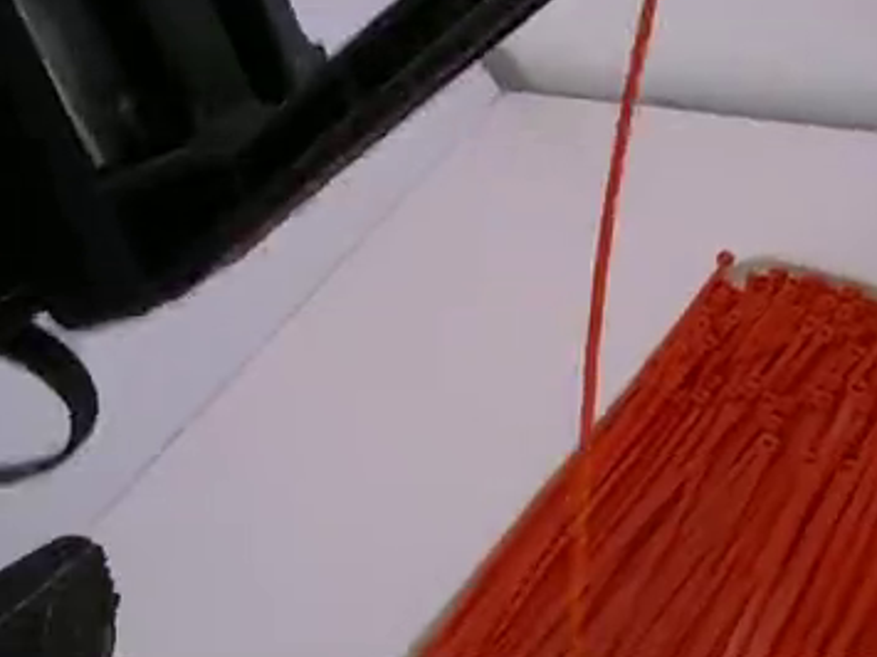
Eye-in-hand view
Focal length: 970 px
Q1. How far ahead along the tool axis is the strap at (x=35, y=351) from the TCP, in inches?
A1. 1.3 inches.

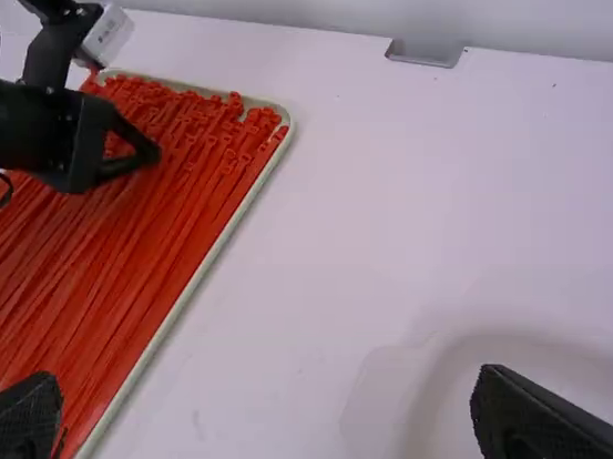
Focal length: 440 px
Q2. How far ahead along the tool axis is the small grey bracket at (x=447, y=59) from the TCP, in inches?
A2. 13.7 inches.

